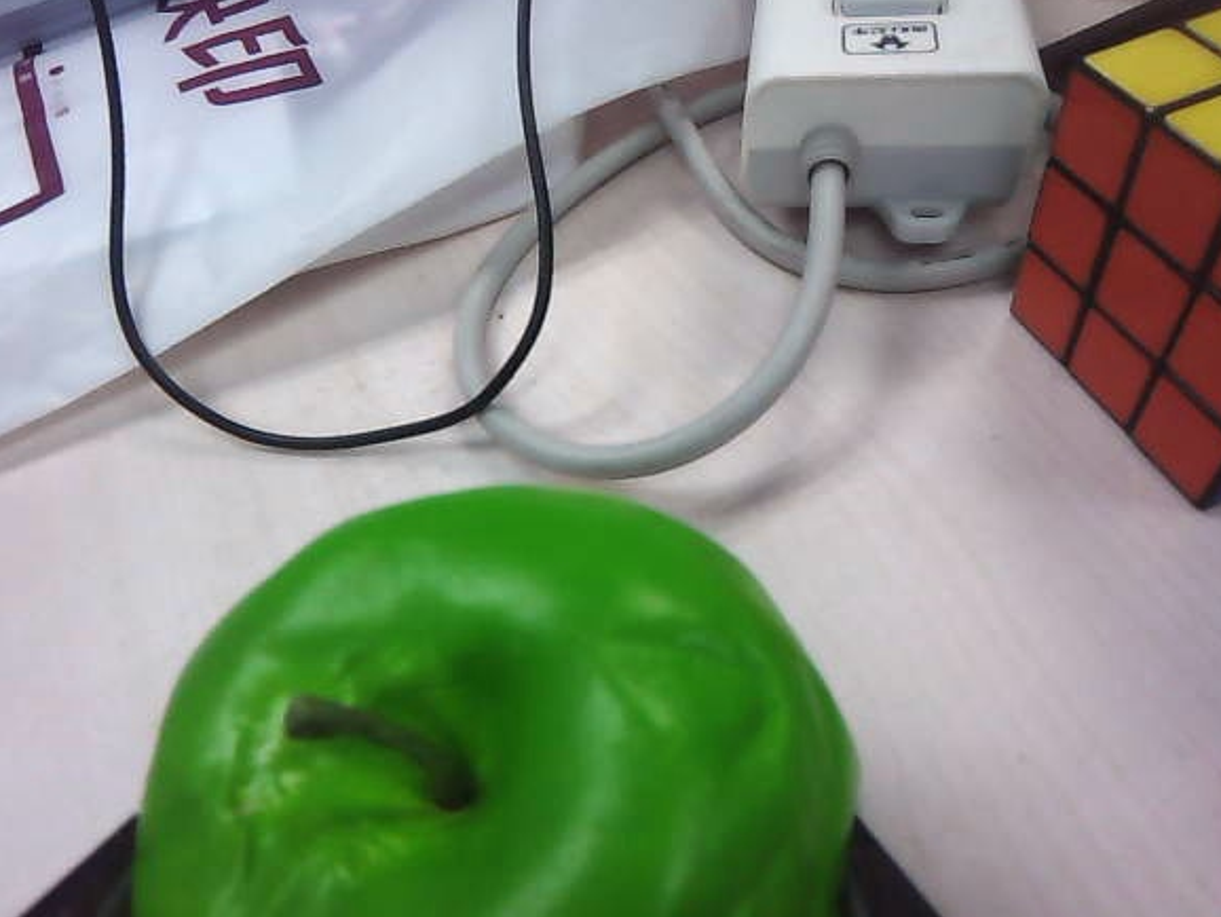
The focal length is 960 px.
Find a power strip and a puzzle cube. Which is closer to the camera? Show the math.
Power strip: pixel (892, 64), depth ≈ 18.4 cm
Puzzle cube: pixel (1131, 286), depth ≈ 16.3 cm
Depths: 16.3 < 18.4
Closer: puzzle cube
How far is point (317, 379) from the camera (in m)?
0.219
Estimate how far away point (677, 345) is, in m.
0.209
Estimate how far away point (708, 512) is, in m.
0.181
